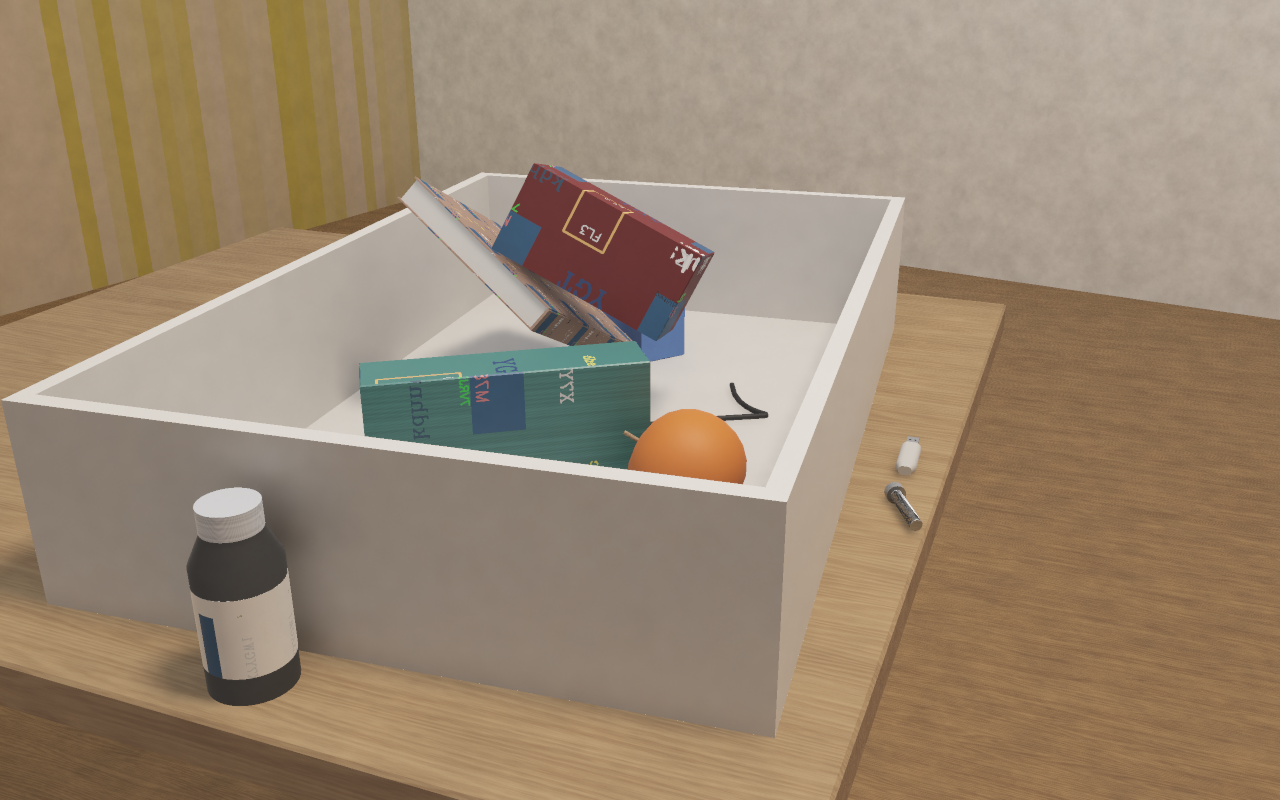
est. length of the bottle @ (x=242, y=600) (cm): 10.3
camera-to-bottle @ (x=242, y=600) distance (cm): 53.0
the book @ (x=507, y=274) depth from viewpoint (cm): 77.5
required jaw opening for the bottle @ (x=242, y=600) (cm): 4.4
